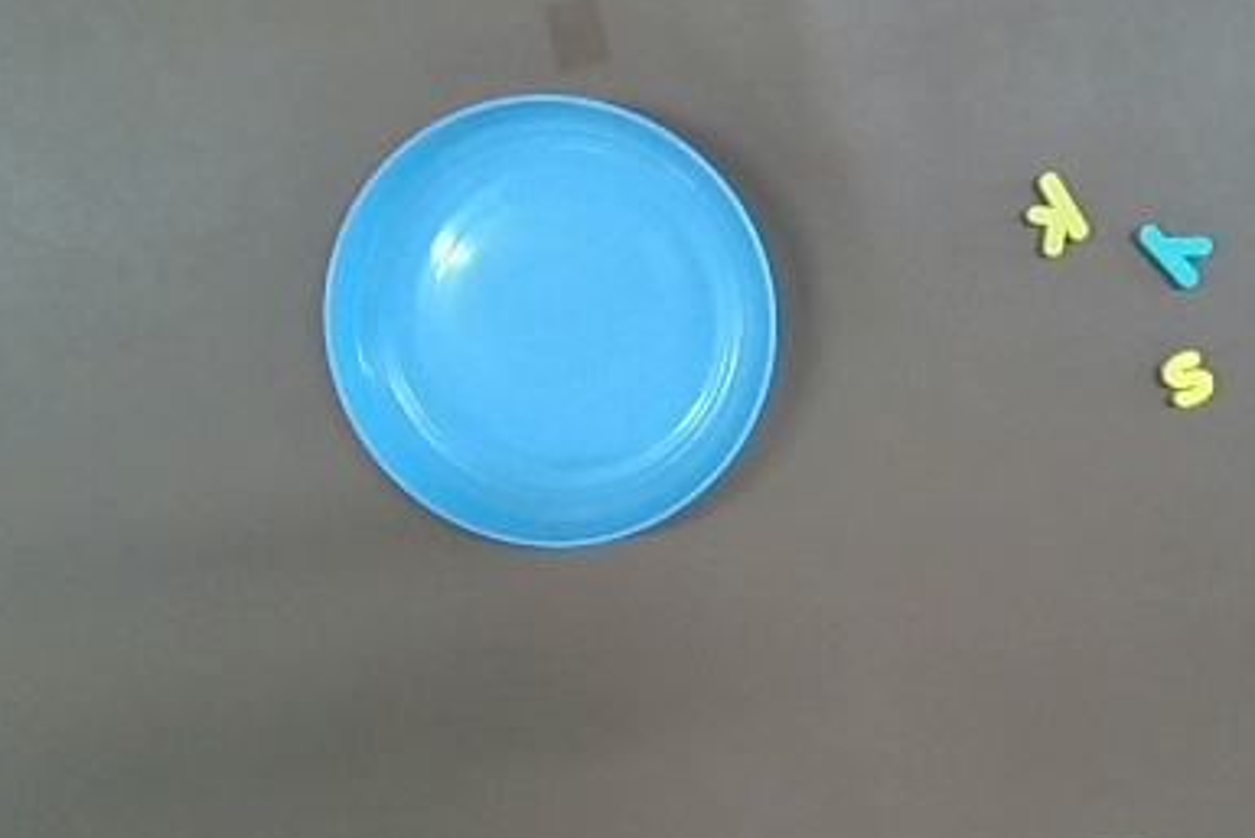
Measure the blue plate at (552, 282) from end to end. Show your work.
True span ≈ 19.8 cm
Opposite edges: (550, 96), (550, 546)
Apparent span = 546 - 96 = 450 px
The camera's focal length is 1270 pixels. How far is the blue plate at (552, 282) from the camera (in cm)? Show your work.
Depth = focal length * true span / apparent span = 1270 * 19.8 / 450 = 55.9 cm
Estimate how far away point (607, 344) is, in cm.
57.1
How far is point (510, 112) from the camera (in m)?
0.545
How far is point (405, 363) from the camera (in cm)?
56.9
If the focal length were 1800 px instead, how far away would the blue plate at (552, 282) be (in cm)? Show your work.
Depth = focal length * true span / apparent span = 1800 * 19.8 / 450 = 79.2 cm
